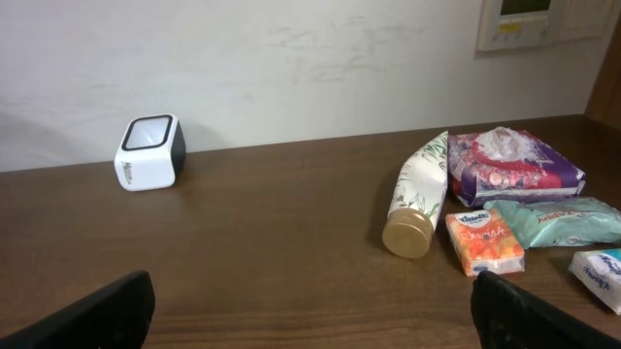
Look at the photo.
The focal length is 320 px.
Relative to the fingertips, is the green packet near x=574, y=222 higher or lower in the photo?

Higher

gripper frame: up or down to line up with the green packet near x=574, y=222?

Down

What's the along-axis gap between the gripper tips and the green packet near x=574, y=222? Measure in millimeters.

189 millimeters

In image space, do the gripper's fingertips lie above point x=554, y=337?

Yes

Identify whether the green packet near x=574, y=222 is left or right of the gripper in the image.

Right

